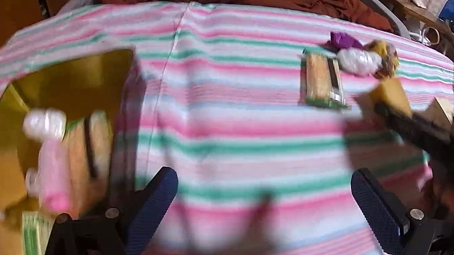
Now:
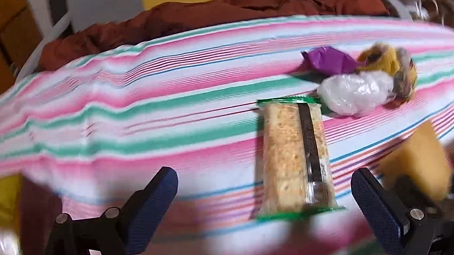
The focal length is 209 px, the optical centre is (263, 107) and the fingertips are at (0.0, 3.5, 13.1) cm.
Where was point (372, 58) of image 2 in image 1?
[371, 46]
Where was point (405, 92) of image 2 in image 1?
[388, 69]
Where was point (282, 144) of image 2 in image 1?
[318, 69]
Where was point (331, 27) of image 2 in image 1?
[347, 28]
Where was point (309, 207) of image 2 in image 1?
[332, 98]
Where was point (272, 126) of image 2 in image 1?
[312, 61]
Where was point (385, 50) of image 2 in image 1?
[379, 42]
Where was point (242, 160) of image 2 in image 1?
[293, 77]
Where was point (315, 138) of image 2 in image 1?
[336, 72]
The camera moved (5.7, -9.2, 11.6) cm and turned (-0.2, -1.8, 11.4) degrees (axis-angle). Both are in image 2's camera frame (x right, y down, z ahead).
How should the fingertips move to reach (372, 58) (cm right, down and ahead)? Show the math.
Same point in image 1: (371, 46)
Lens distortion: too large to triangulate
Depth ≈ 20.2 cm
Right of the camera ≈ 11.9 cm
Down from the camera ≈ -5.3 cm
Offset = (right, down, depth) - fingertips = (11.9, -5.3, 20.2) - (0.0, 3.5, 13.1) = (11.9, -8.8, 7.1) cm
Between the fingers? no
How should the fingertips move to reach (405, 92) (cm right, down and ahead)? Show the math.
Same point in image 1: (388, 69)
Lens distortion: too large to triangulate
Depth ≈ 18.1 cm
Right of the camera ≈ 14.7 cm
Down from the camera ≈ -1.5 cm
Offset = (right, down, depth) - fingertips = (14.7, -1.5, 18.1) - (0.0, 3.5, 13.1) = (14.7, -5.0, 5.0) cm
Between the fingers? no
